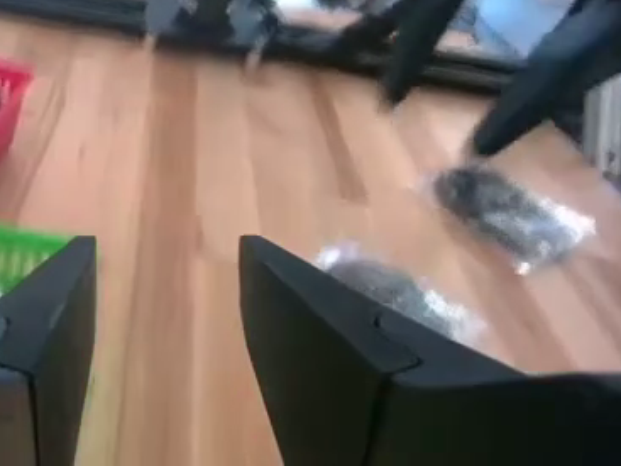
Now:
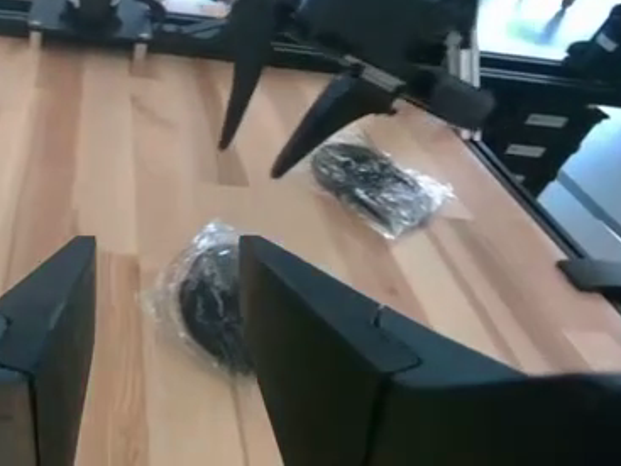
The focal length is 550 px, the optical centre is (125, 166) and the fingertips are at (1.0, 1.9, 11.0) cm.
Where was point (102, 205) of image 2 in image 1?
[224, 211]
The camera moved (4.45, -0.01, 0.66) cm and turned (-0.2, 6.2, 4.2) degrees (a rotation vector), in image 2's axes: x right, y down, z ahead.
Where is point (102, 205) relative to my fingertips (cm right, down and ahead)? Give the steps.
Match in image 1: (224, 211)
Lens distortion: small
Without the rotation = (224, 211) rotated by (0.2, -6.2, -4.2) degrees = (166, 203)
Parallax in x = 166 - 102 = 64 px
Pixels from centre = 166 - 125 = 41 px
Depth = (focal length * move right - pixels from centre * move ahead) / parallax = (550 * 4.45 - 41 * 0.66) / 64 = (2447.5 - 27.06) / 64 = 2420.44 / 64 = 37.8 cm
Right of the camera = (x - centre x) * depth / focal length = (102 - 125) * 37.8 / 550 = -1.6 cm
Down from the camera = (y - centre y) * depth / focal length = (205 - 166) * 37.8 / 550 = 2.7 cm
Offset = (right, down, depth) - fingertips = (-1.6, 2.7, 37.8) - (1.0, 1.9, 11.0) = (-2.6, 0.8, 26.8) cm
Between the fingers? no
